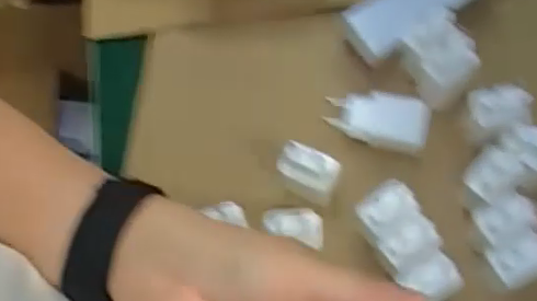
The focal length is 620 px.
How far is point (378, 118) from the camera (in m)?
0.494
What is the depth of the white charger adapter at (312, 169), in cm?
45.6
